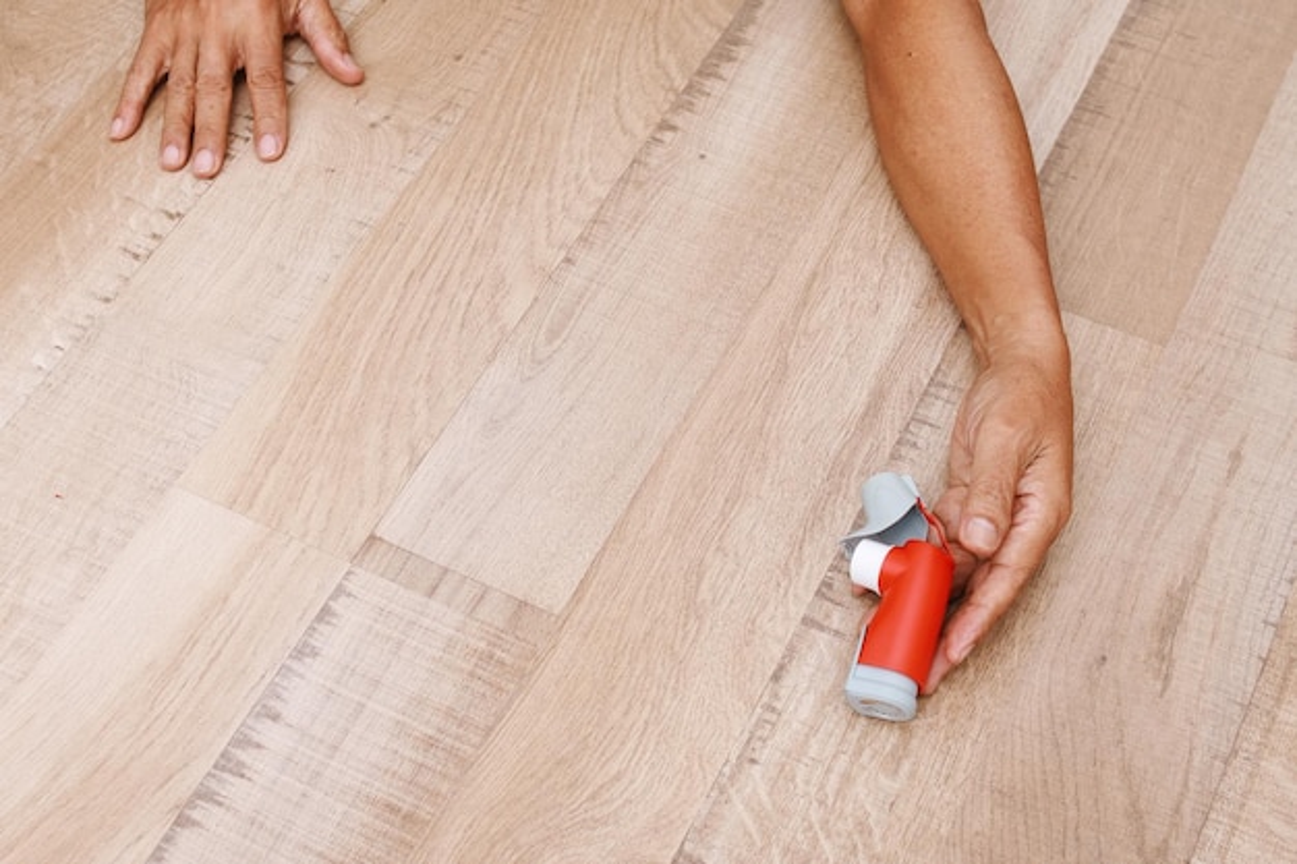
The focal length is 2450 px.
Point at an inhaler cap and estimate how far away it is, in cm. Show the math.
Location: (889, 512)
Edge pixels: (850, 554), (912, 479)
Apparent size = √((912 − 850)² + (554 − 479)²) = 97 px
Actual size ≈ 4.3 cm
Depth = focal length × actual size / apparent size = 2450 × 4.3 / 97 = 108.6 cm
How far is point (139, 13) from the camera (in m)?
1.329
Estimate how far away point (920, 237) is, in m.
1.213
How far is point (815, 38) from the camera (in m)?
1.312
